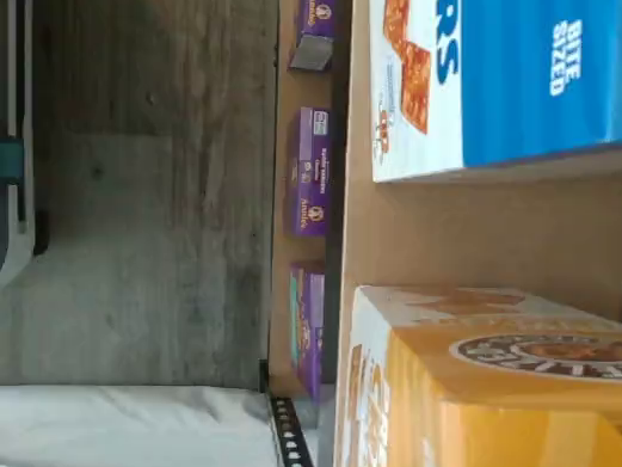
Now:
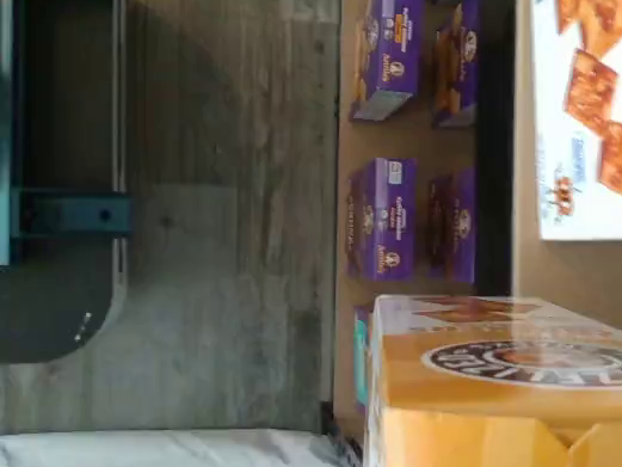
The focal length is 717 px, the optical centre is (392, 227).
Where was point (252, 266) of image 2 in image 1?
[188, 221]
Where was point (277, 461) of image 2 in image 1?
[208, 418]
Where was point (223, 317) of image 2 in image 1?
[158, 272]
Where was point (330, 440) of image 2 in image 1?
[266, 398]
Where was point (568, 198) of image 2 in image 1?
[386, 134]
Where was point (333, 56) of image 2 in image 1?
[276, 2]
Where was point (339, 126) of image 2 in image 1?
[278, 75]
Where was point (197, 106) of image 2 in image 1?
[130, 52]
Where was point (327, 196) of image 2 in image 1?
[268, 149]
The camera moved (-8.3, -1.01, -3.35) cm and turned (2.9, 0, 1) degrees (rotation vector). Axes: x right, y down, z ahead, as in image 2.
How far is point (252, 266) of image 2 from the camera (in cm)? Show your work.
Match in image 1: (188, 221)
Lens distortion: small
Corrected for the turn = (188, 221) rotated by (-2.9, 0, -1) degrees = (188, 261)
Shift in x = 188 − 252 = -64 px
Pixels from centre = 188 − 392 = -204 px
Depth = (focal length × move right − pixels from centre × move ahead) / shift = (717 × (-8.3) − (-204) × (-3.35)) / (-64) = (-5951.1 − 683.4) / (-64) = -6634.5 / (-64) = 103.7 cm
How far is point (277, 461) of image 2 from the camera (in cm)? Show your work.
Match in image 1: (208, 418)
Lens distortion: small
Corrected for the turn = (208, 418) rotated by (-2.9, 0, -1) degrees = (209, 461)
Shift in x = 209 − 277 = -68 px
Pixels from centre = 209 − 392 = -183 px
Depth = (focal length × move right − pixels from centre × move ahead) / shift = (717 × (-8.3) − (-183) × (-3.35)) / (-68) = (-5951.1 − 613.05) / (-68) = -6564.15 / (-68) = 96.5 cm
